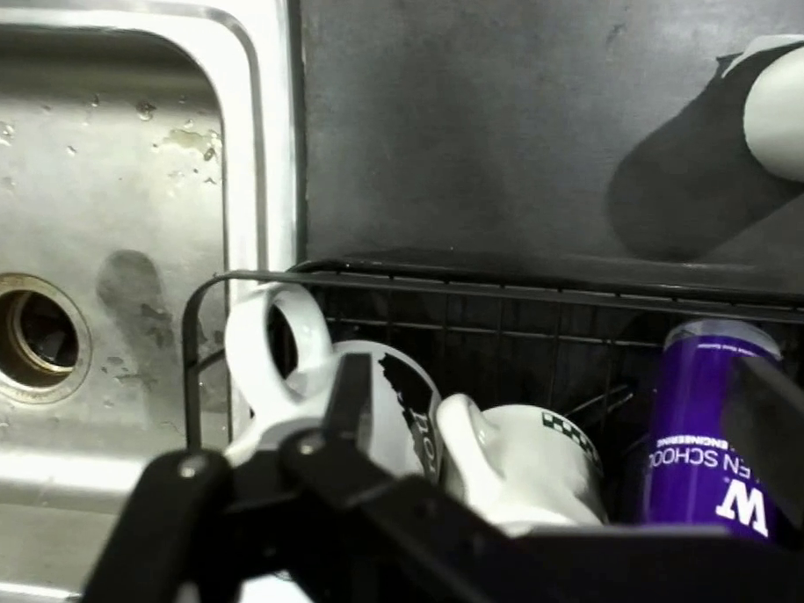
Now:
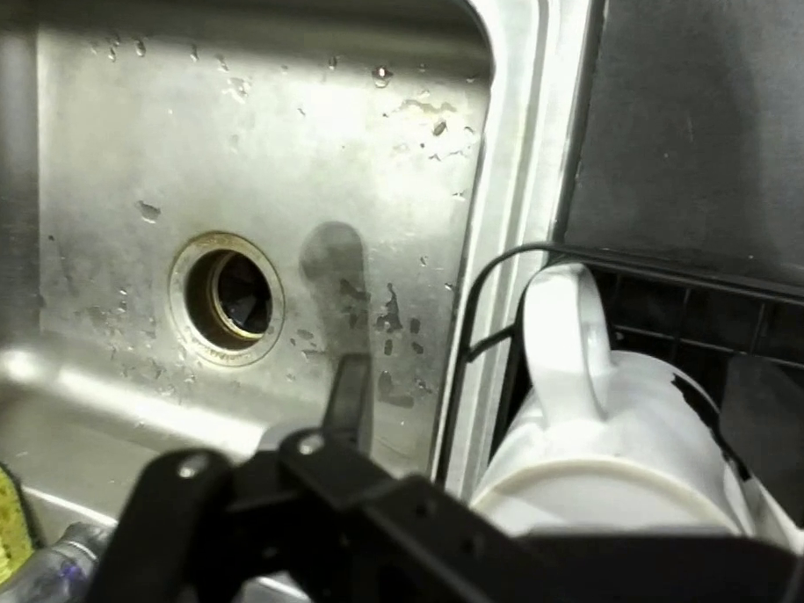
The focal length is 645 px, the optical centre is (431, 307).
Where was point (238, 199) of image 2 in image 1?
[22, 239]
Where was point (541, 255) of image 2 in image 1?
[288, 267]
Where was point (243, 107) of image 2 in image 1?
[11, 149]
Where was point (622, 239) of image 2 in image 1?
[353, 245]
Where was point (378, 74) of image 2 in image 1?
[141, 108]
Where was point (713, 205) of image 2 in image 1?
[417, 209]
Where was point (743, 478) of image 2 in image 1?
[428, 426]
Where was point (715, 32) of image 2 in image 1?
[393, 71]
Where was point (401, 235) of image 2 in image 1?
[190, 255]
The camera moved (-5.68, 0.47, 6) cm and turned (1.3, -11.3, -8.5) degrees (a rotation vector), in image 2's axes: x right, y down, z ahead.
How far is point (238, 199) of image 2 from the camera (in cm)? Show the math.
Same point in image 1: (22, 239)
Lens distortion: small
With the camera's turn undone = (22, 239) rotated by (-1.3, 11.3, 8.5) degrees = (194, 214)
Parallax in x = 194 - 238 = -44 px
Pixels from centre = 194 - 431 = -237 px
Depth = (focal length × move right - pixels from centre × move ahead) / parallax = (645 × (-5.68) - (-237) × 6) / (-44) = (-3663.6 - (-1422)) / (-44) = -2241.6 / (-44) = 50.9 cm
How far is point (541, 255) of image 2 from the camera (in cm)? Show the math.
Same point in image 1: (288, 267)
Lens distortion: small
With the camera's turn undone = (288, 267) rotated by (-1.3, 11.3, 8.5) degrees = (423, 272)
Parallax in x = 423 - 541 = -118 px
Pixels from centre = 423 - 431 = -8 px
Depth = (focal length × move right - pixels from centre × move ahead) / parallax = (645 × (-5.68) - (-8) × 6) / (-118) = (-3663.6 - (-48)) / (-118) = -3615.6 / (-118) = 30.6 cm
